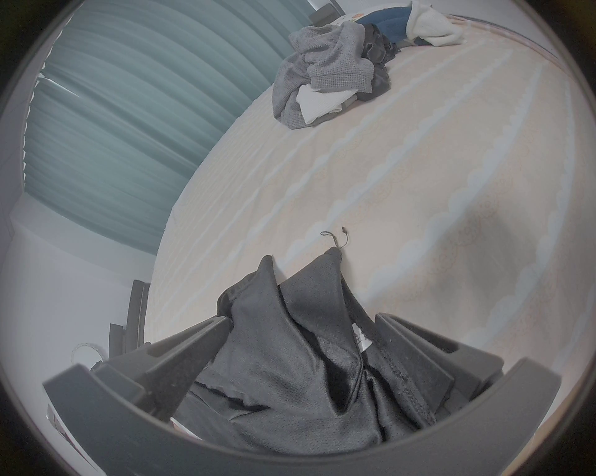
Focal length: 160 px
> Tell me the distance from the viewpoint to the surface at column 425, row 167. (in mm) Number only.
114
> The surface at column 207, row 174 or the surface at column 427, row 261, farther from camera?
surface at column 207, row 174
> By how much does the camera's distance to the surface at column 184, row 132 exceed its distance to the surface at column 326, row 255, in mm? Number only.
889
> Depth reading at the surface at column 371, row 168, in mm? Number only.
149
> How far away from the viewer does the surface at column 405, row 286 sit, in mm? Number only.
99
